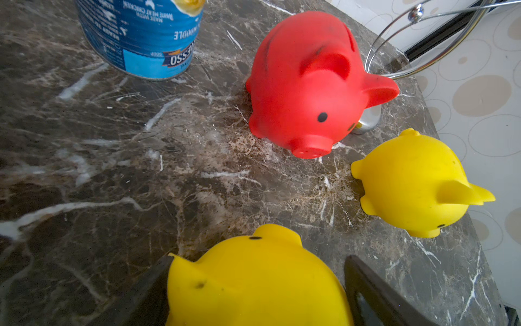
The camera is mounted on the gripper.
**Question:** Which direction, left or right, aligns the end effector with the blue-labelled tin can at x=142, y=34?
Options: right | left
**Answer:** left

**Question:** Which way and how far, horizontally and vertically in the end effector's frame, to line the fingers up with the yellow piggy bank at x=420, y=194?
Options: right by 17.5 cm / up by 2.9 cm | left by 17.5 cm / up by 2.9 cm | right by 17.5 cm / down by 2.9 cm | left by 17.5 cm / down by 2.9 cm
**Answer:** right by 17.5 cm / down by 2.9 cm

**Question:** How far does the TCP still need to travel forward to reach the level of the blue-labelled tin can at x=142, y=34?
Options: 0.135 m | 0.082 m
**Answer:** 0.082 m

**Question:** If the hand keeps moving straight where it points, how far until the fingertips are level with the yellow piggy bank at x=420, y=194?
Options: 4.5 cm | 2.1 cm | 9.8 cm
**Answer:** 9.8 cm

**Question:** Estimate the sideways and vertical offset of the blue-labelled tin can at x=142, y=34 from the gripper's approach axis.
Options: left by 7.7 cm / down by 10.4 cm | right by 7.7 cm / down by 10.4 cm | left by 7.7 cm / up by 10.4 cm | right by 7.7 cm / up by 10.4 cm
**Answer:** left by 7.7 cm / up by 10.4 cm

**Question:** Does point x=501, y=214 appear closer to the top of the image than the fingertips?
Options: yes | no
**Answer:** yes

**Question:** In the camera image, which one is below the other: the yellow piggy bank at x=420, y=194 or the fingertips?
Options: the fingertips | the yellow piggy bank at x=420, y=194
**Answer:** the fingertips

